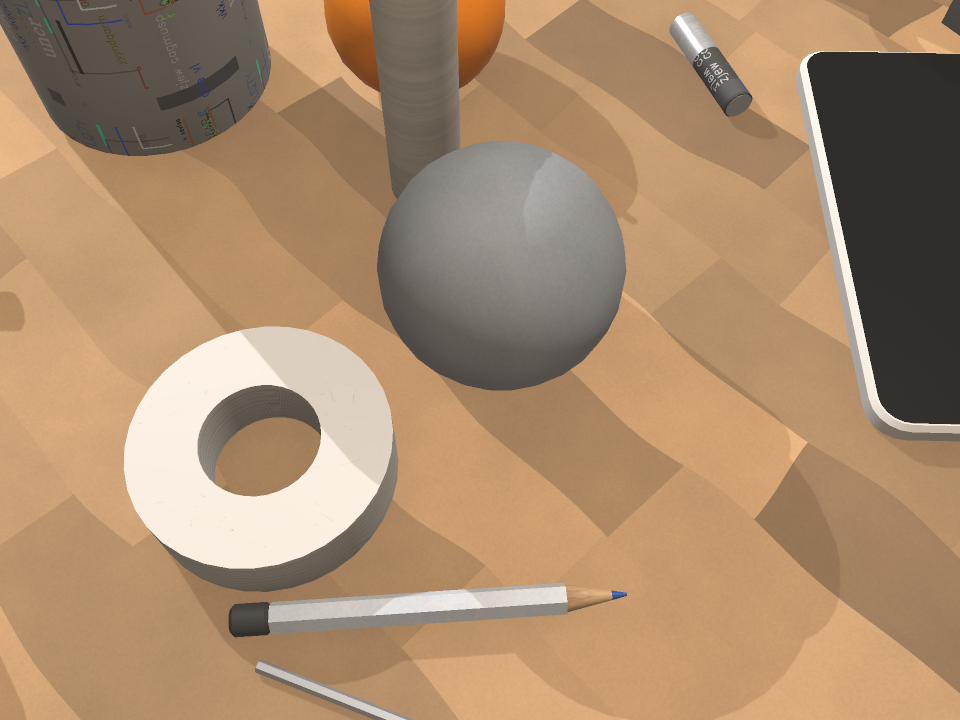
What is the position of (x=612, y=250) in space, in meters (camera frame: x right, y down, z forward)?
(0.033, -0.027, 0.236)

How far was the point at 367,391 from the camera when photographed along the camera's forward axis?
252 millimetres

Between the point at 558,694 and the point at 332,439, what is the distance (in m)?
0.085

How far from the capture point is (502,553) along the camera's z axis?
0.816 ft

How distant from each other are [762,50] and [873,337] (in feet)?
0.426

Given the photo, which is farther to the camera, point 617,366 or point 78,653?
point 617,366

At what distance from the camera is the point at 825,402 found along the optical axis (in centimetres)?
27.2

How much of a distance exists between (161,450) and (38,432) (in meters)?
0.049

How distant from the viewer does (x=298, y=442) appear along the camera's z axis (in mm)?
265

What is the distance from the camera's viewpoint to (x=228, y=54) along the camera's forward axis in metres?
0.299

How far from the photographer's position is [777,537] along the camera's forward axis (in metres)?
0.251

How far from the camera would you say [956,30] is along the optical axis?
35.0 centimetres

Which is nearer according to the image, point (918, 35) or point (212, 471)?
point (212, 471)

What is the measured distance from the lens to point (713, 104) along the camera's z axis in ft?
1.089

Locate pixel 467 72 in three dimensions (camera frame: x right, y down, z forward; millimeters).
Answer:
(-4, -95, 310)

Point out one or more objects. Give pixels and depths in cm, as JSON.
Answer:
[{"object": "pencil", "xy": [412, 608], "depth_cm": 23.4}, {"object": "ball", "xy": [501, 265], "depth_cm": 22.2}]

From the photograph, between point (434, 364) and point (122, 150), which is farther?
point (122, 150)

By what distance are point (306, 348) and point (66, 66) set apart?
0.378ft
